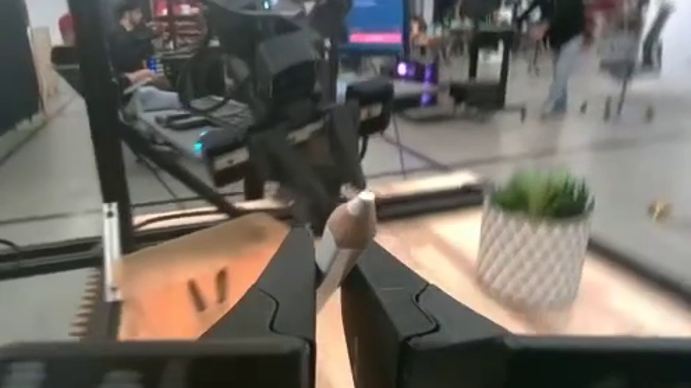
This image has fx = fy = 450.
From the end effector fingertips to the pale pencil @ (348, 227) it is 0.022 m.
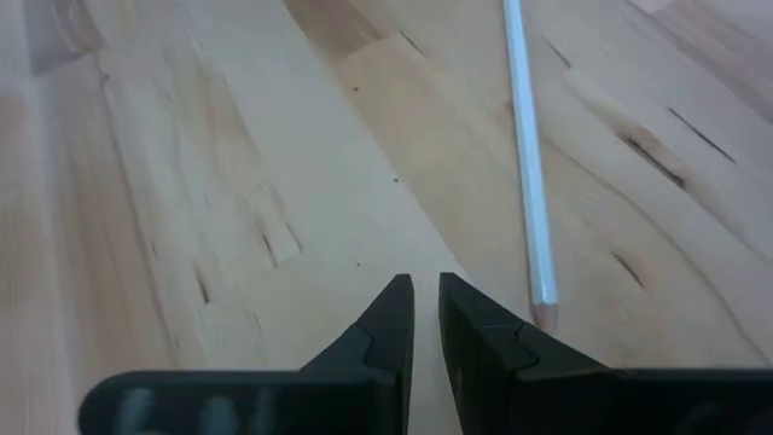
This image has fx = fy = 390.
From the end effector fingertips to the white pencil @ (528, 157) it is 0.066 m.
